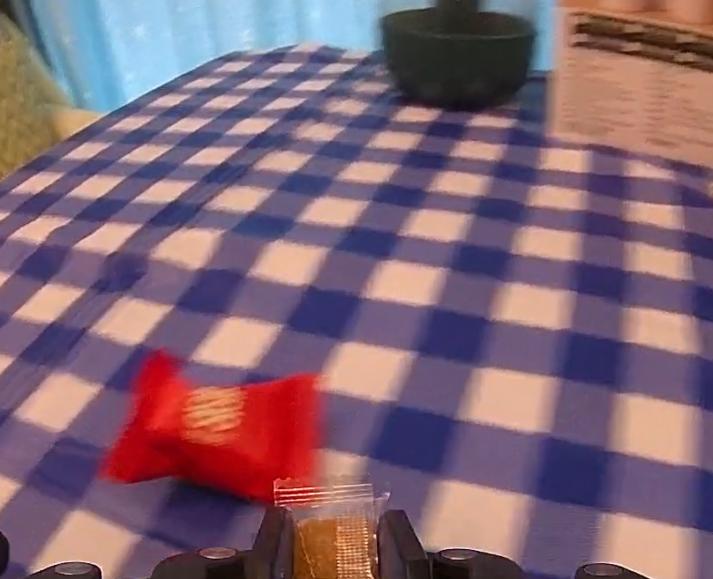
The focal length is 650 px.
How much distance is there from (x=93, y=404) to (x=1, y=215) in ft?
0.679

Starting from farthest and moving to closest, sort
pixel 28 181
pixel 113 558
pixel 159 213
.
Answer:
pixel 28 181 > pixel 159 213 > pixel 113 558

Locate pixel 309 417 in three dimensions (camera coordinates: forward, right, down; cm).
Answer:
(21.0, -1.5, 4.1)

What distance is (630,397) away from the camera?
0.224 m

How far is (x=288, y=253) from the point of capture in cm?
31.2

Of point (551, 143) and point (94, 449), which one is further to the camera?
point (551, 143)

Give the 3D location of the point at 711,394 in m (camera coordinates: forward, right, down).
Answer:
(0.222, 0.135, 0.036)

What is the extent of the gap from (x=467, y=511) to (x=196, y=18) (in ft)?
3.265

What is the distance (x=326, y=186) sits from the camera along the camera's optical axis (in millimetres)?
370

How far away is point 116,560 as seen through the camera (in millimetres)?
180

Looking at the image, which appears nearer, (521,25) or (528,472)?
(528,472)

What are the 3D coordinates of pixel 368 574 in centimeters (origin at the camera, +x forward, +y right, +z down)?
(11.9, 0.3, 5.4)

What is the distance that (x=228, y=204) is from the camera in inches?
13.99

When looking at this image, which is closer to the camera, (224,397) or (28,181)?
(224,397)

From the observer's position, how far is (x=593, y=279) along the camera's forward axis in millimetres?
284

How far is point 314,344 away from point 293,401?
50mm

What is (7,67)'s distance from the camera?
3.331 feet

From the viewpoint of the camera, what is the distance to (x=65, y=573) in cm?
8.1

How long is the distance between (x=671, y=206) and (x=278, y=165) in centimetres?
23.1

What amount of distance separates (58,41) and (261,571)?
1.353m

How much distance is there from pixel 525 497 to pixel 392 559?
0.103 metres

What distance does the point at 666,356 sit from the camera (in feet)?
0.789

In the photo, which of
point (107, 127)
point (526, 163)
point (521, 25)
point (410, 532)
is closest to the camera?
point (410, 532)
